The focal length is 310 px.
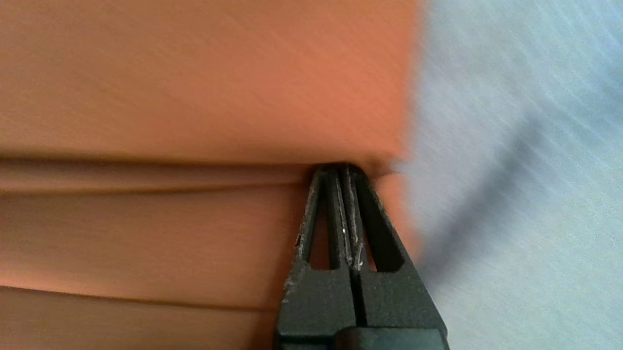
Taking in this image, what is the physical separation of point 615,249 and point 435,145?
97mm

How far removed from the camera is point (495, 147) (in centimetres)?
12.5

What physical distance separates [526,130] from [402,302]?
0.306ft

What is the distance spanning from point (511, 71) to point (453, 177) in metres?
0.045

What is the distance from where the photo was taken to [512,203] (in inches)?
5.10

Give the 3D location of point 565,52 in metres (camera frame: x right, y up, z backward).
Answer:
(0.096, 0.047, -0.116)

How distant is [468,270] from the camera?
5.30 inches

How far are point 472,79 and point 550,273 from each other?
3.71 inches

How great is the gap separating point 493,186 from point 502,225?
1.8cm

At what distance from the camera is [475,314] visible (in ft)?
0.456

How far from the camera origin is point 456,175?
0.416 ft

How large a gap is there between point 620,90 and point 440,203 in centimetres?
8.2

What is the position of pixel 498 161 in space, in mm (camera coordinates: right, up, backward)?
(76, 6, -126)

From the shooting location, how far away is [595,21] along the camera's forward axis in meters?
0.113

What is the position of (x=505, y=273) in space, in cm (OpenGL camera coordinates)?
(8.6, -4.3, -13.6)

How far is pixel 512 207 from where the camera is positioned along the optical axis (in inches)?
5.11

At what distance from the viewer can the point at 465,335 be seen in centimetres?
14.1

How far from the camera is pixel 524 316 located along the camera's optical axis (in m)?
0.140
